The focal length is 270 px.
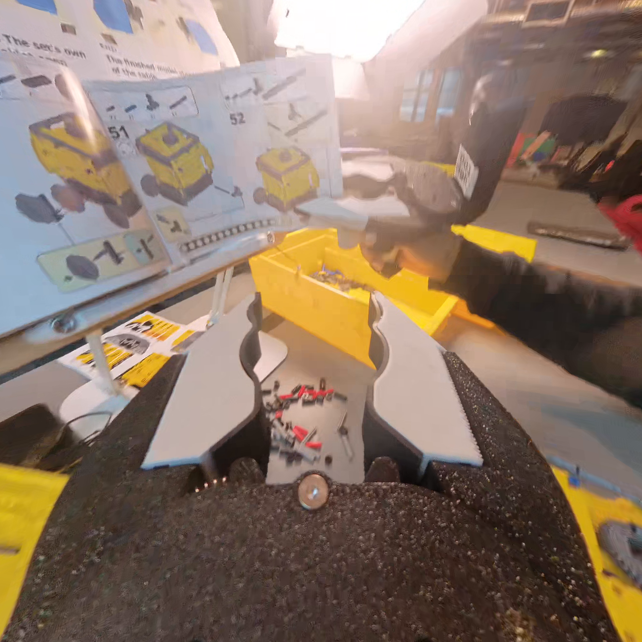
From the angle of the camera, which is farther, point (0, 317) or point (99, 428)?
point (99, 428)

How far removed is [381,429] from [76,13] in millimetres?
316

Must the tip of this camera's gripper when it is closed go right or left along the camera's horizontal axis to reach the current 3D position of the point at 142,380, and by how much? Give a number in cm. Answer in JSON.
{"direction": "left", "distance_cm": 21.2}

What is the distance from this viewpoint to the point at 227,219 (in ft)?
0.858

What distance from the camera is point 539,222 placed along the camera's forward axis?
76.5 centimetres

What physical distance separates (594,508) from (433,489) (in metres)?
0.179

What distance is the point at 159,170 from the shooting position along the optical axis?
0.215 m

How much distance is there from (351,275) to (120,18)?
0.439m

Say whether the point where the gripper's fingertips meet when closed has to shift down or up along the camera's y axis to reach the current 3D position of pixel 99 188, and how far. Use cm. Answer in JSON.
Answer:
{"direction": "up", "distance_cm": 6.9}

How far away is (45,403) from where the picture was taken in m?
0.300

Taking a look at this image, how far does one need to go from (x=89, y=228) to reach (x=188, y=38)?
21.4cm

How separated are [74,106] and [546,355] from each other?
0.493 m

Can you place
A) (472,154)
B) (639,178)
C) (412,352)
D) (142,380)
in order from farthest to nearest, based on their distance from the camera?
(639,178) → (142,380) → (472,154) → (412,352)

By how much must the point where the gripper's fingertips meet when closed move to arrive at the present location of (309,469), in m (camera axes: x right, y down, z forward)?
(-0.012, 0.159, 0.109)

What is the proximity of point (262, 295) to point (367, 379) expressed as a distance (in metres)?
0.225

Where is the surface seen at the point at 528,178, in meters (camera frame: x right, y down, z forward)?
(1.955, -1.346, 2.542)

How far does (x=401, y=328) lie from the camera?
105mm

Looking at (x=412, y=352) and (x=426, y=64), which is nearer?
(x=412, y=352)

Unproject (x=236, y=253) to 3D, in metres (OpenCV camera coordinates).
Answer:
(-0.080, -0.064, 0.255)

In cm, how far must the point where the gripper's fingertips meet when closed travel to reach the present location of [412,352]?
7.2

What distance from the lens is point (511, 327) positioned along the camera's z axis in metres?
0.330

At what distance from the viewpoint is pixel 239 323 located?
0.106m

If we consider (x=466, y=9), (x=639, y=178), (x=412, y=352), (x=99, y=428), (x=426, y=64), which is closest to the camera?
(x=412, y=352)

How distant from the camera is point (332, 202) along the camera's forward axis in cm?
23.2

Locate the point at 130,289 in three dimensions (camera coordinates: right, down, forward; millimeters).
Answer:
(-132, -22, 187)

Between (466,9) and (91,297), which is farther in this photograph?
(466,9)

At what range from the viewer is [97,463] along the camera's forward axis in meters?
0.060
